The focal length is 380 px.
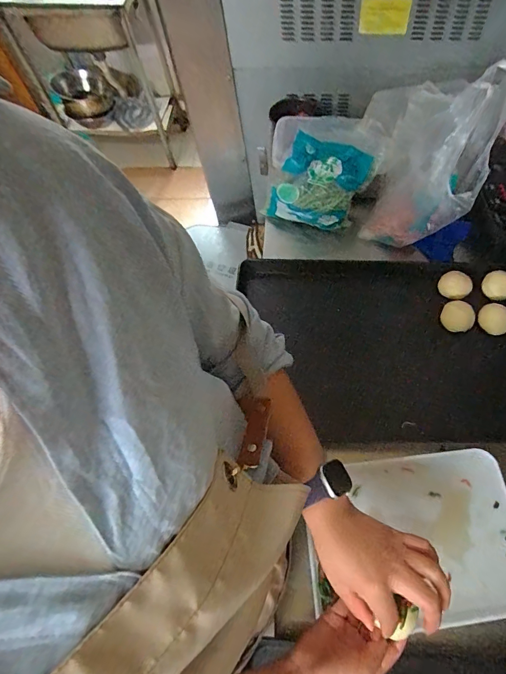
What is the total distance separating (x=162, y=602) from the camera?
0.666 ft

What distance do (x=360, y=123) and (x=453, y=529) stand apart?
77.3 cm

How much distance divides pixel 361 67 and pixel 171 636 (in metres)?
1.143

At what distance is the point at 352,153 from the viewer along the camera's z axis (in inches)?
30.96

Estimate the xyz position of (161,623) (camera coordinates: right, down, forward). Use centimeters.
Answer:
(-4.5, 15.3, 20.1)

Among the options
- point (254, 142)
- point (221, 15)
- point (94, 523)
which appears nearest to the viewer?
point (94, 523)

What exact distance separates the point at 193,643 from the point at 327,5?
44.00 inches

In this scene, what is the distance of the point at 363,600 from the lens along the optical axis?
34.2cm

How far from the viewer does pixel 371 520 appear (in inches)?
15.25

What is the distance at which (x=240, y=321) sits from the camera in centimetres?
37.9

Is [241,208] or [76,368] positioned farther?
[241,208]

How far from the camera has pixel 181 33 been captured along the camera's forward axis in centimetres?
99.8

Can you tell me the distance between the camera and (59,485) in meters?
0.185

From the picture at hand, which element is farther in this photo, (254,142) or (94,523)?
(254,142)

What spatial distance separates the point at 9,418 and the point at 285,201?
0.775 m

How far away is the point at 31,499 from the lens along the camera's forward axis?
0.179 meters

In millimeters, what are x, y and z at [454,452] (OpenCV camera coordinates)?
(337, 195, 566)

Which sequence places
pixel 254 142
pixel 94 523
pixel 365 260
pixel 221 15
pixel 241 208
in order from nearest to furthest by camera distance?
pixel 94 523
pixel 365 260
pixel 221 15
pixel 254 142
pixel 241 208

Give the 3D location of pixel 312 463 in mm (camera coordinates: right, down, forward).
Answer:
(68, 139, 394)

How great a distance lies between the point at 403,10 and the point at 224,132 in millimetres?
536

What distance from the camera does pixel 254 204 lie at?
1.325 meters

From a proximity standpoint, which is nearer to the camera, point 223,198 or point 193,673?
point 193,673

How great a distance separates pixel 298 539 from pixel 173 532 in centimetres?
37.9
